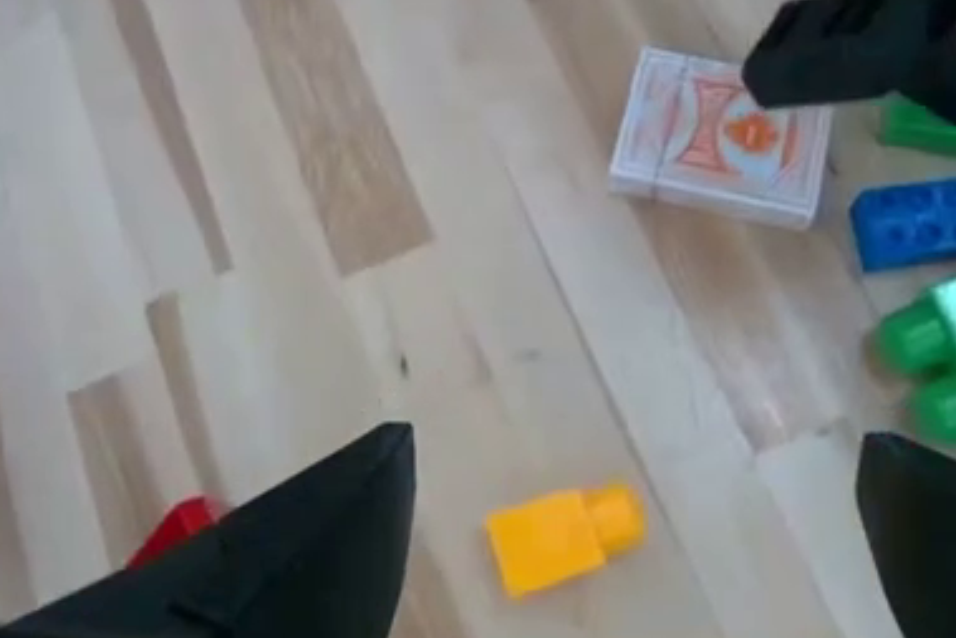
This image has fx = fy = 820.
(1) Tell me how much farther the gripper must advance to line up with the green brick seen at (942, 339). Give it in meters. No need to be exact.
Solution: Around 0.21 meters.
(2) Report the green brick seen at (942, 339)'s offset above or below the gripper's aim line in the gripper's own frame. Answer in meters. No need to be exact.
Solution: Down by 0.07 meters.
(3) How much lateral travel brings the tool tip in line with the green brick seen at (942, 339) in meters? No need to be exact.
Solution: Right by 0.14 meters.
